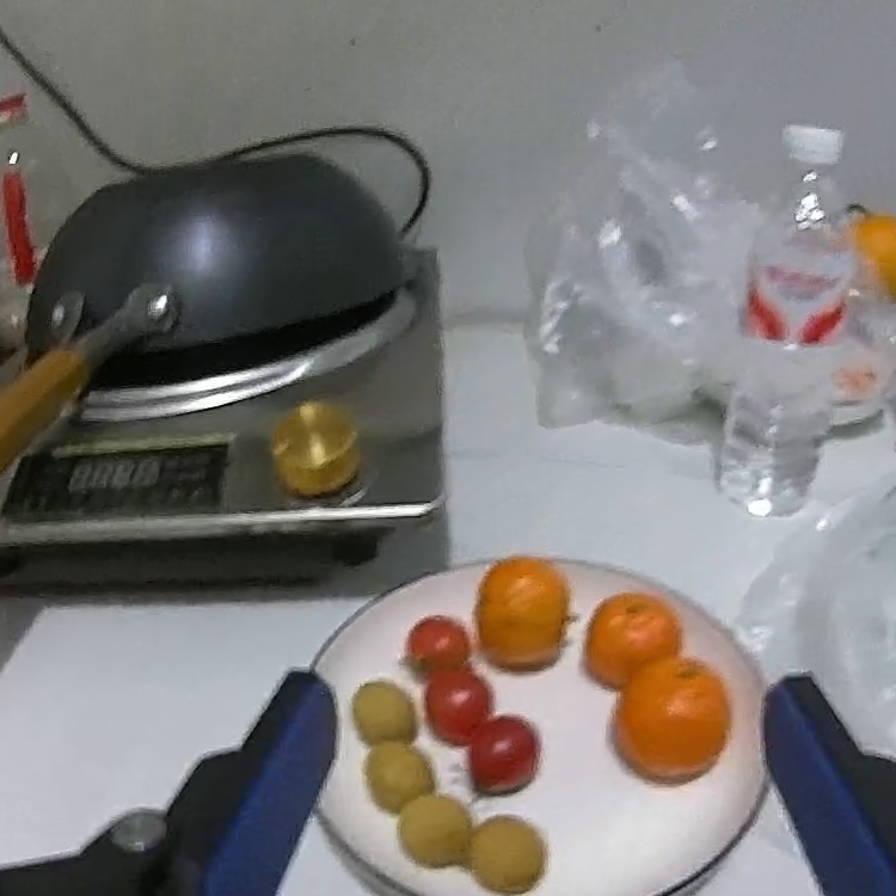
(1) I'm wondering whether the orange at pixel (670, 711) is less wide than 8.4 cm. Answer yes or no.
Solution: Yes
